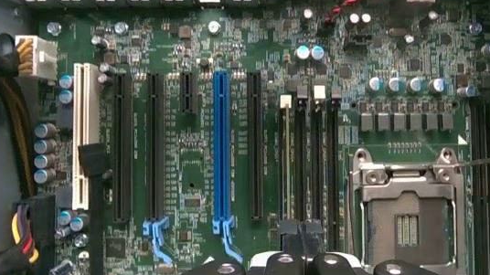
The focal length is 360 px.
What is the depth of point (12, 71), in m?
0.179
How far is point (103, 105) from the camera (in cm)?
22.4
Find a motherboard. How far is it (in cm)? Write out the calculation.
Position in the image: (242, 121)
Edges: (43, 165), (470, 145)
Size in pixels = sqrt((470 - 43)**2 + (165 - 145)**2) = 427 px
True size ~ 26.7 cm
Distance = focal length * true size / size in pixels = 360 * 26.7 / 427 = 22.5 cm
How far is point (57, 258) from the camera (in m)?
0.219
